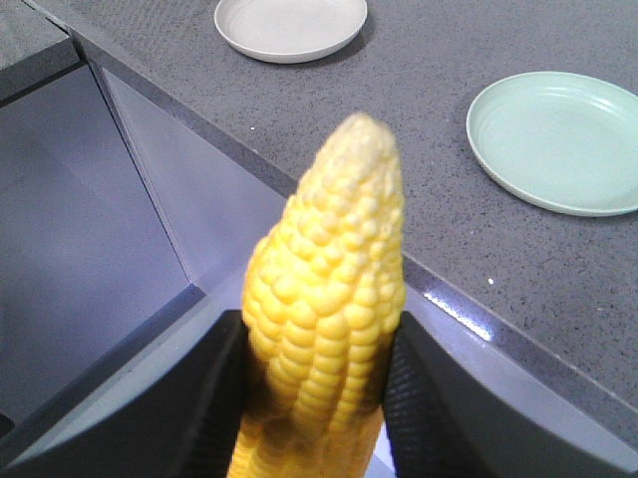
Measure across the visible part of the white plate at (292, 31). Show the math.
True size ≈ 17.7 cm
Edge pixels: (219, 31), (357, 31)
Size in pixels = 357 − 219 = 138 px
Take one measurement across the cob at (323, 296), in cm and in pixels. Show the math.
True size ≈ 3.5 cm
Edge pixels: (244, 291), (403, 303)
Size in pixels = √((403 − 244)² + (303 − 291)²) = 159 px
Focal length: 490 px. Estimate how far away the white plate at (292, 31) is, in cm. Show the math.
Depth = focal length × true size / size in pixels = 490 × 17.7 / 138 = 62.8 cm
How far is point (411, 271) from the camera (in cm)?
45.2
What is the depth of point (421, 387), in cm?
8.8
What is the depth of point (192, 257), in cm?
110.6
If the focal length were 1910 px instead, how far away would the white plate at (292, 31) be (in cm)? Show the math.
Depth = focal length × true size / size in pixels = 1910 × 17.7 / 138 = 245.0 cm
